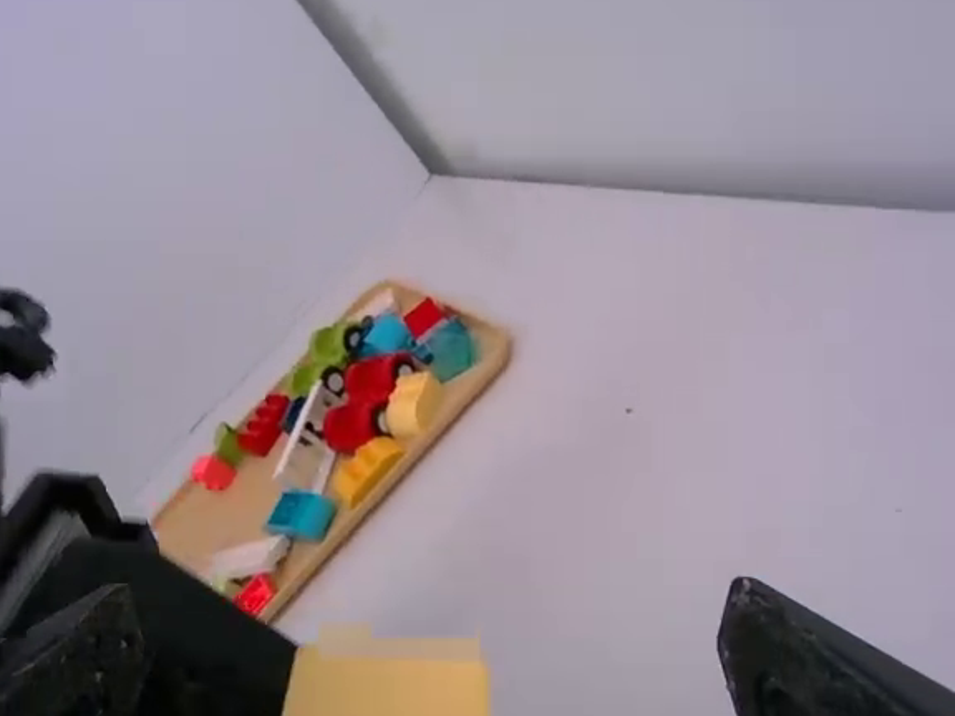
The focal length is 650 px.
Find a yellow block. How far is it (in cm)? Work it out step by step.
Position in the image: (383, 705)
Endpoints: (287, 698), (488, 698)
Apparent size = 488 - 287 = 201 px
Real size ~ 3.3 cm
Depth = focal length * real size / apparent size = 650 * 3.3 / 201 = 10.7 cm
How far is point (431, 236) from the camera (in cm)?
73.8
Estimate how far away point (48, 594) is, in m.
0.118
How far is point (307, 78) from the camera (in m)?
0.765
